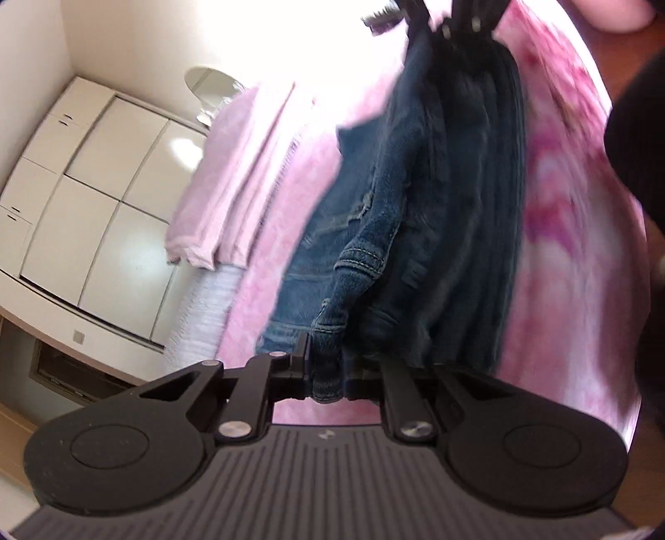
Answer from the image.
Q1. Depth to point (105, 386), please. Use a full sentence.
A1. The depth of point (105, 386) is 176.7 centimetres.

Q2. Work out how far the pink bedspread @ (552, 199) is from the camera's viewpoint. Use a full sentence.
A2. Along the camera's viewing axis, the pink bedspread @ (552, 199) is 14.9 centimetres out.

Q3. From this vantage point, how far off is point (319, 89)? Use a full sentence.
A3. Looking through the camera, point (319, 89) is about 102.7 centimetres away.

